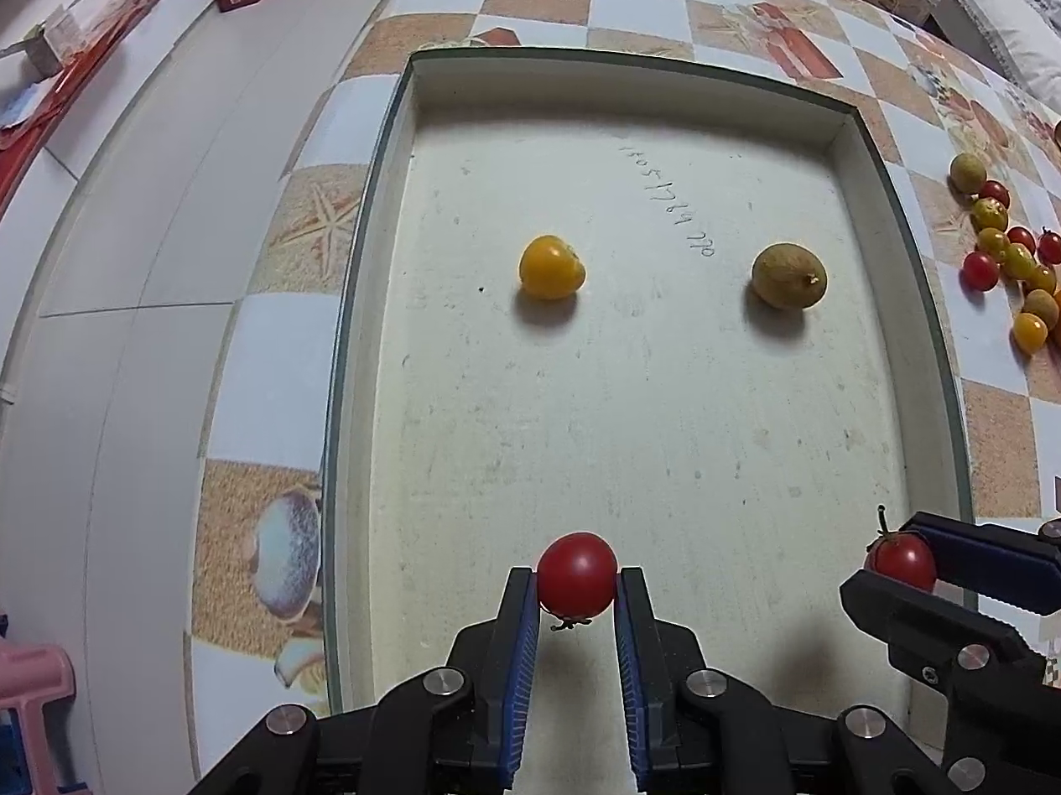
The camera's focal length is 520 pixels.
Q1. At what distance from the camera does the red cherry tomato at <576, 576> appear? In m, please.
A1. 0.116 m

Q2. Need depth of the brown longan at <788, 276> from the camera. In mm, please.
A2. 168 mm

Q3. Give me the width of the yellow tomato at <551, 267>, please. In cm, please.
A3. 2.2 cm

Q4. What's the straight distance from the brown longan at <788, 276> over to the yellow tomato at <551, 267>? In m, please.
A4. 0.085 m

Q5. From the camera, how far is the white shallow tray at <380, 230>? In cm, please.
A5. 16.5 cm

